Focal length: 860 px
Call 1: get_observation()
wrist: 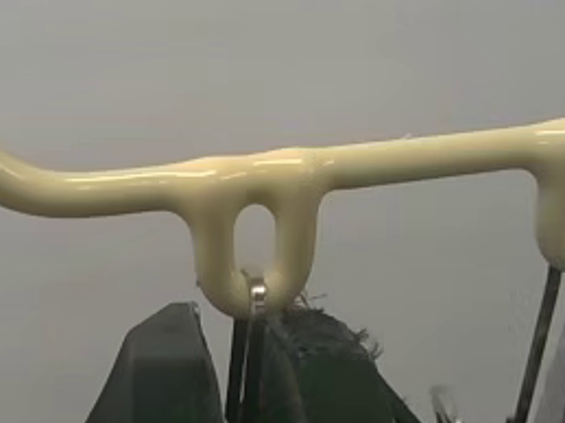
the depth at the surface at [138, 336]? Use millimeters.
roughly 86 millimeters
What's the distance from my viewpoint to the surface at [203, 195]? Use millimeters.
roughly 94 millimeters
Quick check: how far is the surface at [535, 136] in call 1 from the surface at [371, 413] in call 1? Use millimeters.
roughly 52 millimeters
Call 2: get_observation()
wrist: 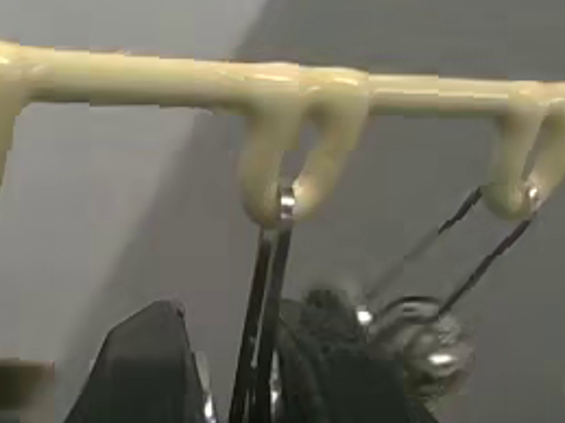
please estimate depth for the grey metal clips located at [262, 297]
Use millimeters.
roughly 93 millimeters
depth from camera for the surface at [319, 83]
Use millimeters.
roughly 99 millimeters
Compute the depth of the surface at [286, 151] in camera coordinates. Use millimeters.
roughly 103 millimeters
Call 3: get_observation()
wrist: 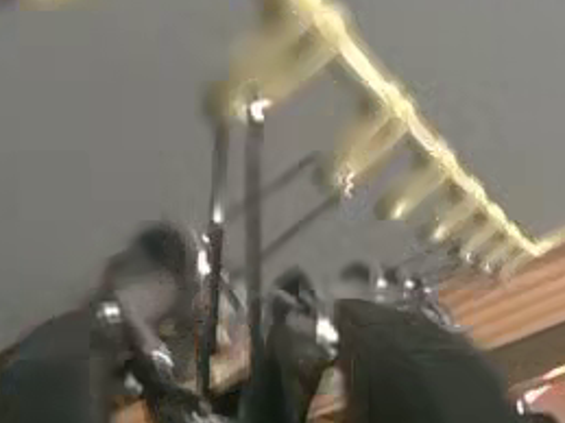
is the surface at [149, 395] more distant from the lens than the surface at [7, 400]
yes
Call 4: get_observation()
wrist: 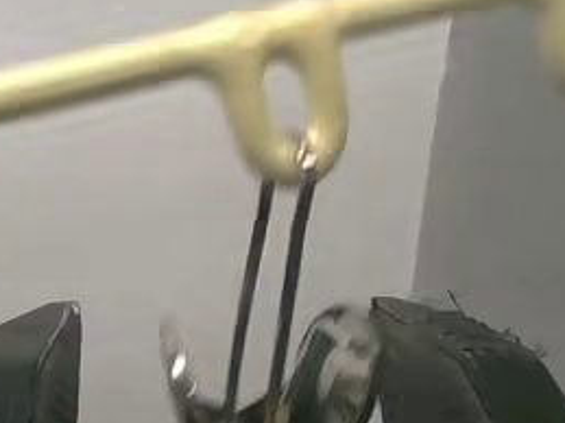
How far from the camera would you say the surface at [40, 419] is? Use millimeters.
roughly 74 millimeters
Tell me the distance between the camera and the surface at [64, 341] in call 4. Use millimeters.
roughly 94 millimeters
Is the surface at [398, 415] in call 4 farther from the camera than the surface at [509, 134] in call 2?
no
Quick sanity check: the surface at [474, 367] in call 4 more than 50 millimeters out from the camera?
yes
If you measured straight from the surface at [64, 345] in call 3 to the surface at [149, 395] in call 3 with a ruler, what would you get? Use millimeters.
roughly 18 millimeters
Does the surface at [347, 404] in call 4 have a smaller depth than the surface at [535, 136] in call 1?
yes
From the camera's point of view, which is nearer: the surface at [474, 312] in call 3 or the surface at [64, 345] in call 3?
the surface at [64, 345] in call 3
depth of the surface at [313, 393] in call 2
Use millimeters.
roughly 77 millimeters
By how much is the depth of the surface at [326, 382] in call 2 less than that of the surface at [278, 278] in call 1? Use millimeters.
21 millimeters
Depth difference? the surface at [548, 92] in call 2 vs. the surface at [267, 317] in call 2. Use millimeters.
roughly 39 millimeters
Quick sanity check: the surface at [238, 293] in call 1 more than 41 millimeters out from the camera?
yes
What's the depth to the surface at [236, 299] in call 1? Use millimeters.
roughly 98 millimeters
